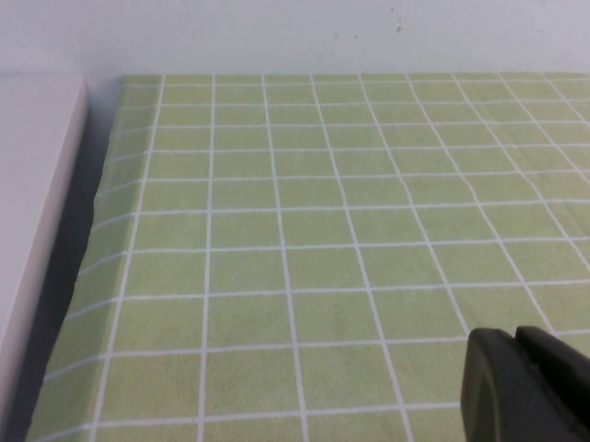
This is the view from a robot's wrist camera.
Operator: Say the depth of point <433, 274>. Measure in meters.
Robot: 0.347 meters
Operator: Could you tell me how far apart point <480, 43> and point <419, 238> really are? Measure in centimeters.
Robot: 29.3 centimeters
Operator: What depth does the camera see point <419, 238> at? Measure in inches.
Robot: 14.7 inches
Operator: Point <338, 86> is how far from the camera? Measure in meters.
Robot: 0.550 meters
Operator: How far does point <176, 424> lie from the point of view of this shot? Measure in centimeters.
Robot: 26.3 centimeters
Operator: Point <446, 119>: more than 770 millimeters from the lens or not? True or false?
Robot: False
